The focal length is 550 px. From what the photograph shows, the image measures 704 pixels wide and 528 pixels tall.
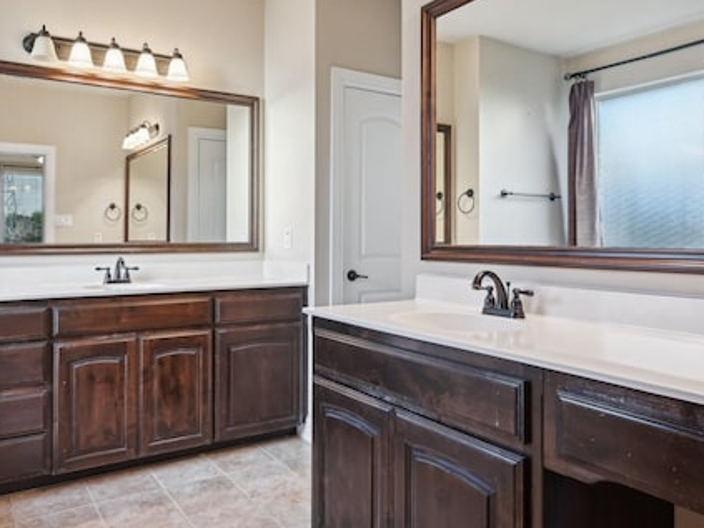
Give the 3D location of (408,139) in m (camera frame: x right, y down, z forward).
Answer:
(0.24, -0.54, 2.37)

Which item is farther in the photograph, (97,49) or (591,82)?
(97,49)

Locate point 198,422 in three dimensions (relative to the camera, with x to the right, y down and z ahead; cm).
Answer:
(-81, 83, 285)

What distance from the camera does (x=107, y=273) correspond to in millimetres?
2917

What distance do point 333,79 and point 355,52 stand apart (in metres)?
0.25

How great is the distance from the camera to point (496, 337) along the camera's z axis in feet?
4.92

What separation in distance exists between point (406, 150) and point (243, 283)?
121cm

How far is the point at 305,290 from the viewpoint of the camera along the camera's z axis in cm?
319

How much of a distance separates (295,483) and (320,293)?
101 cm

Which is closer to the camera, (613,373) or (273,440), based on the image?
(613,373)

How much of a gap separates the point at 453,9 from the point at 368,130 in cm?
121

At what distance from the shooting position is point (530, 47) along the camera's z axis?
1947mm

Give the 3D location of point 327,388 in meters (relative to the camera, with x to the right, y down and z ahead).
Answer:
(-0.09, 0.42, 1.88)

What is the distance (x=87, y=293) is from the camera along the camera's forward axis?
8.12 feet

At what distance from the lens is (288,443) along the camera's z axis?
3.15 meters

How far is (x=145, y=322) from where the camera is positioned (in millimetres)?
2657

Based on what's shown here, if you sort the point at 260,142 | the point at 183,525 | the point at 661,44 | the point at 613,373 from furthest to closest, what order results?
the point at 260,142 → the point at 183,525 → the point at 661,44 → the point at 613,373

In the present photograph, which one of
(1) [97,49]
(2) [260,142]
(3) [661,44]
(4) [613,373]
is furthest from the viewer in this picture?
(2) [260,142]

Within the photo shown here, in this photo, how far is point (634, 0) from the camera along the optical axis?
165cm

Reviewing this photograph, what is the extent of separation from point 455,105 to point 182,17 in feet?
6.49

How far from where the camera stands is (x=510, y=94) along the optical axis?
2.03m

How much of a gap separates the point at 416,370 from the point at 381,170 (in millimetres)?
2024

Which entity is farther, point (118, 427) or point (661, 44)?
point (118, 427)
